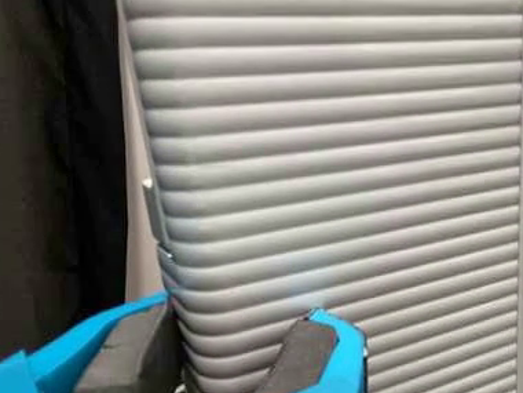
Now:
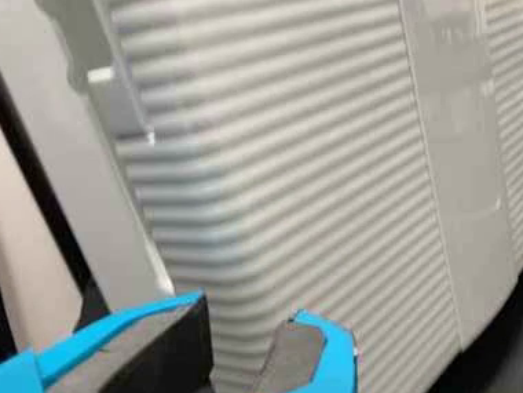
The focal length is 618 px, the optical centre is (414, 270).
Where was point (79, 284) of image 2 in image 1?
hidden
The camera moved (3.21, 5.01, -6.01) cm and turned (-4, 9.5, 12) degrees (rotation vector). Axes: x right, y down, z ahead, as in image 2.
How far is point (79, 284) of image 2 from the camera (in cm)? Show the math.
Same point in image 1: hidden, so can't triangulate
Depth: about 102.9 cm
